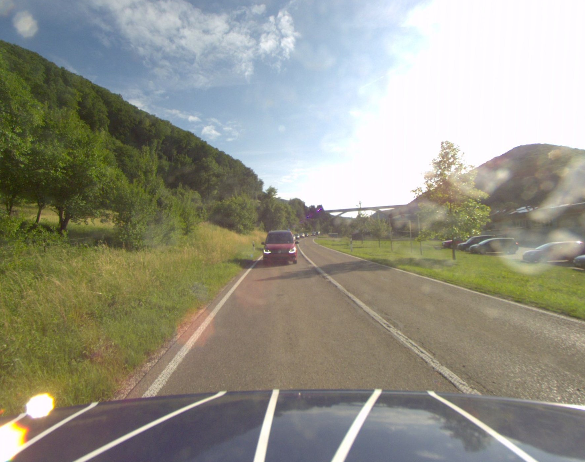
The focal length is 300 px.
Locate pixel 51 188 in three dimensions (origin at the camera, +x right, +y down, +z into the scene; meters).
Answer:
(-11.36, -1.98, 13.60)

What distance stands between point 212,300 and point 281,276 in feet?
14.8

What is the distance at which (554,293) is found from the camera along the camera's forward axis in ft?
30.1

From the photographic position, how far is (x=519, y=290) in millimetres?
9173

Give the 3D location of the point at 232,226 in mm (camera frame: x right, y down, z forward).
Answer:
(-8768, -626, 43150)

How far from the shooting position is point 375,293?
26.5 feet

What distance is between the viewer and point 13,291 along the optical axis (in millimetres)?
6498

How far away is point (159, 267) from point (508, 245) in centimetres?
3397

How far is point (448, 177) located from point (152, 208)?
19290mm

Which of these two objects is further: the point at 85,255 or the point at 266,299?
the point at 85,255

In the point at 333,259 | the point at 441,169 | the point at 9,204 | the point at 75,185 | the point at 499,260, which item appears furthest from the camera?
the point at 499,260

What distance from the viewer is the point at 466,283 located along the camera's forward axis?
31.1 ft

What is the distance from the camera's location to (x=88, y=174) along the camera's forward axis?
1227cm

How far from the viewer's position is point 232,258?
1867 cm

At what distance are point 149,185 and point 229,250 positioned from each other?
6.26 m

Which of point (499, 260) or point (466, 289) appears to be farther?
point (499, 260)

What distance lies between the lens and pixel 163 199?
16910mm

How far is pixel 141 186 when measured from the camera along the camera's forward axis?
1607 cm

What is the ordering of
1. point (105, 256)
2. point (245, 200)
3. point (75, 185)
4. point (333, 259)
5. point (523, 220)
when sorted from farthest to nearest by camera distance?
point (523, 220) > point (245, 200) > point (333, 259) > point (75, 185) > point (105, 256)

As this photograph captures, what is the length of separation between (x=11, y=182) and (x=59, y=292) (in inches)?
371

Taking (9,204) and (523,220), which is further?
(523,220)

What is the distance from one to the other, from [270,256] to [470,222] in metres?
14.3

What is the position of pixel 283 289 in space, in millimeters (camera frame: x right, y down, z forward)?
(-303, 1779, 9010)
